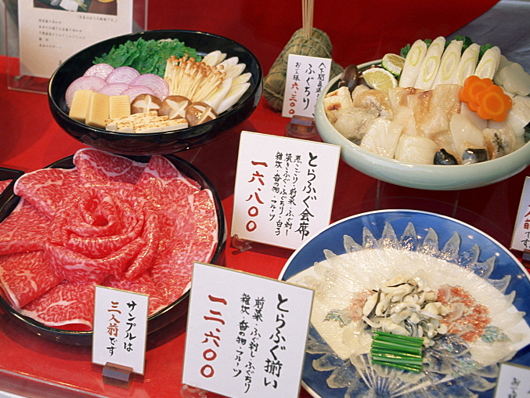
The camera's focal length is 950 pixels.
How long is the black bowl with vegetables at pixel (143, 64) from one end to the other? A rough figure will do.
around 0.3 m

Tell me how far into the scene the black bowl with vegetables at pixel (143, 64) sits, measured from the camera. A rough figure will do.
around 1.3 m

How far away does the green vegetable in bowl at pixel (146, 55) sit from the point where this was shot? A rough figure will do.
around 1.3 m

